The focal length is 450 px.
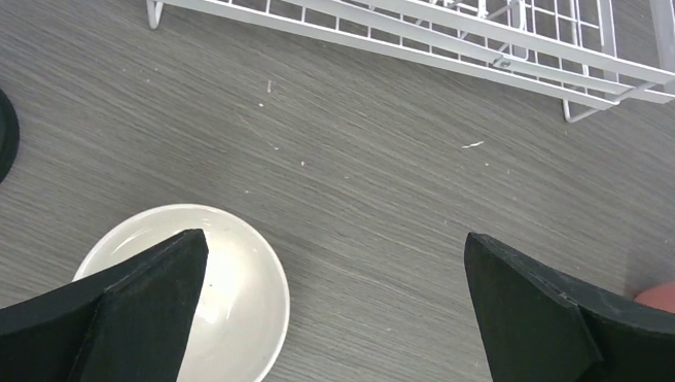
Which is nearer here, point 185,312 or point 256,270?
point 185,312

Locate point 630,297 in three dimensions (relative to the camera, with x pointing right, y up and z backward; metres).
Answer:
(0.277, -0.100, -0.414)

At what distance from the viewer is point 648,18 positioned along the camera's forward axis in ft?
1.711

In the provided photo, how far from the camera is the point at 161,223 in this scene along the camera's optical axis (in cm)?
25.1

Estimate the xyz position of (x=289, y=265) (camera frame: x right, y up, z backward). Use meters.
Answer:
(-0.035, -0.054, -0.324)

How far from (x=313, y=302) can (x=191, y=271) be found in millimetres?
196

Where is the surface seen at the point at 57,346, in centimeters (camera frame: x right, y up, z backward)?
(-4.6, -2.6, -7.3)

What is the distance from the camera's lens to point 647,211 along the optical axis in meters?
0.447

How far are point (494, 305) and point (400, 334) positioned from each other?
0.229m

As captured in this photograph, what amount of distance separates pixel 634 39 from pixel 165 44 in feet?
1.659

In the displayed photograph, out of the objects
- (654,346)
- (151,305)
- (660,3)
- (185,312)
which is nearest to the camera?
(654,346)

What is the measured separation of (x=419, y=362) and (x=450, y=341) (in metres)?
0.032

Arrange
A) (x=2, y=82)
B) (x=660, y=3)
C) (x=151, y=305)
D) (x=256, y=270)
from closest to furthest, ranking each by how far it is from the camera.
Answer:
(x=151, y=305), (x=256, y=270), (x=2, y=82), (x=660, y=3)

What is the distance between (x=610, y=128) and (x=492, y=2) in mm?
181

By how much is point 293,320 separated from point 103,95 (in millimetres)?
207

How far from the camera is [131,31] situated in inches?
12.90

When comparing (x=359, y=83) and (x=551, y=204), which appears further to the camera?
(x=551, y=204)

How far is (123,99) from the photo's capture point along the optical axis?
0.315 metres

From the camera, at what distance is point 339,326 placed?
1.064ft

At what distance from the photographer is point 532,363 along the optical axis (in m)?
0.098

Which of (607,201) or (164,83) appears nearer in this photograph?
(164,83)

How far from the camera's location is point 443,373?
1.117 feet

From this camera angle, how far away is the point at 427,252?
1.181 feet
